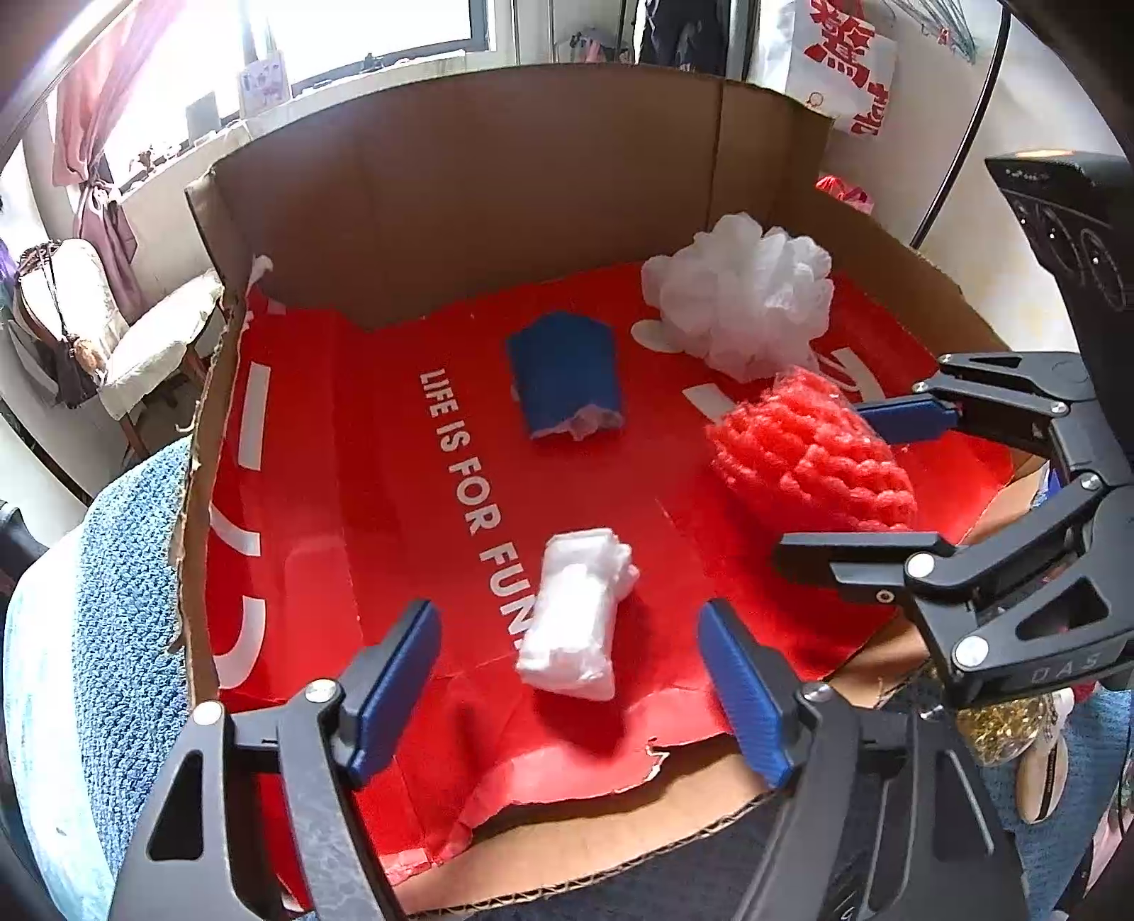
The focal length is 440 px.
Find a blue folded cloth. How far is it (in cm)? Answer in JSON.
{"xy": [568, 376], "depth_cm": 17.9}
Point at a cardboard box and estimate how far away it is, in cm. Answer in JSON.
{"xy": [497, 185], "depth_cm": 18.3}
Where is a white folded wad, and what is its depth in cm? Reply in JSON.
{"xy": [578, 617], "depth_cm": 11.7}
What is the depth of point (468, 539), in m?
0.15
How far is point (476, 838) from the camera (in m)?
0.09
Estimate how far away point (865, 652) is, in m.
0.11
